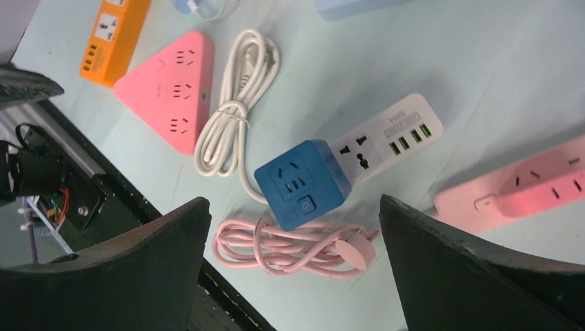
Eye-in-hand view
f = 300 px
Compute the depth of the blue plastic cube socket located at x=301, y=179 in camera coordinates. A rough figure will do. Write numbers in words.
two hundred forty-two millimetres
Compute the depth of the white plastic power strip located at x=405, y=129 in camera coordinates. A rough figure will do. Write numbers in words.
two hundred seventy-seven millimetres
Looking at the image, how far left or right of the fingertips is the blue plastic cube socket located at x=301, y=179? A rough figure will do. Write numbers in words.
six millimetres to the right
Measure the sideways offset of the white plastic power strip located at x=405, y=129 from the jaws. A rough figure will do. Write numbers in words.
one hundred three millimetres to the right
